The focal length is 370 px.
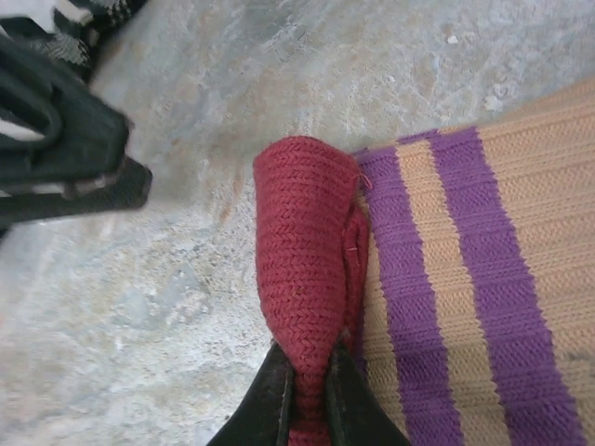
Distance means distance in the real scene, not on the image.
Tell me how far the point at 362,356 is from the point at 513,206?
0.181ft

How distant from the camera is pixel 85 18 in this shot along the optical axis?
0.226m

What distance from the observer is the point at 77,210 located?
0.424 ft

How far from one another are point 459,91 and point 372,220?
51mm

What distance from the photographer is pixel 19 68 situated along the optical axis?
0.246 feet

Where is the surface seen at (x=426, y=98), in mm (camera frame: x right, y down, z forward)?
(41, -41, 118)

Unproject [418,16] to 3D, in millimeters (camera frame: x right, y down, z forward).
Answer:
(43, -75, 130)

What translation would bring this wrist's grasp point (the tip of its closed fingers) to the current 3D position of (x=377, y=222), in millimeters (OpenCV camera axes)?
(20, -35, 10)

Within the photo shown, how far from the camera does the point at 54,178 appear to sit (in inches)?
3.02

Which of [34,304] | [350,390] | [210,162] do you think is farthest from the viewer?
[34,304]

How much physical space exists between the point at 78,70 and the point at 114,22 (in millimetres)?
39

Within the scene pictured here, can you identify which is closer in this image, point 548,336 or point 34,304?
point 548,336

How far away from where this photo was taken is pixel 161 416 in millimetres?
127

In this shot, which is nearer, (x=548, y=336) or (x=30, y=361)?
(x=548, y=336)

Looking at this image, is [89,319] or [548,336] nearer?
[548,336]

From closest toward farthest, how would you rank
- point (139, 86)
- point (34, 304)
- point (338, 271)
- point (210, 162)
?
point (338, 271) → point (210, 162) → point (34, 304) → point (139, 86)

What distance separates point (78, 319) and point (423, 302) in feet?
0.506

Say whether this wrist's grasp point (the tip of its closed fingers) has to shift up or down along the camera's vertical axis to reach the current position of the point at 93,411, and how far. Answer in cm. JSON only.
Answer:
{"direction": "down", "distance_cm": 4.0}

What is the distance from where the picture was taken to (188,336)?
0.435 ft

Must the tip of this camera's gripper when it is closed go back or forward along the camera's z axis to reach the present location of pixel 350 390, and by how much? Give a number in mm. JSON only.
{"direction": "back", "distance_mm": 30}

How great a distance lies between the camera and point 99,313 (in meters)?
0.160

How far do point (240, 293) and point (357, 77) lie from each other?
0.089 m

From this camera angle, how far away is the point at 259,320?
0.121 meters

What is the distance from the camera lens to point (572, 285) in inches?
3.27

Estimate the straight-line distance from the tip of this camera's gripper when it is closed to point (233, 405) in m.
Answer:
0.039

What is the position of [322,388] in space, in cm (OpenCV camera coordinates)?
(0.4, 3.5, 7.7)

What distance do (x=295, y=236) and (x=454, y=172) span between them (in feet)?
0.158
